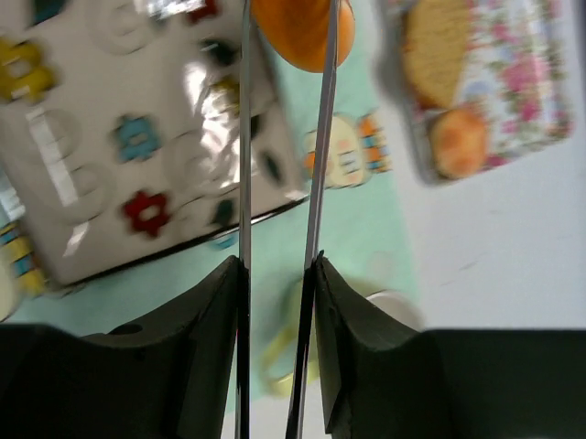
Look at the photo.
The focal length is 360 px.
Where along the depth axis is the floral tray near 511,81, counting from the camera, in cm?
About 39.7 cm.
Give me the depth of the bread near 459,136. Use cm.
The camera is 33.9 cm from the bread near 459,136.
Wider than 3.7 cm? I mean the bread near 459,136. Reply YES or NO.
YES
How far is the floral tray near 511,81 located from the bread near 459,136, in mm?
Looks like 129 mm.
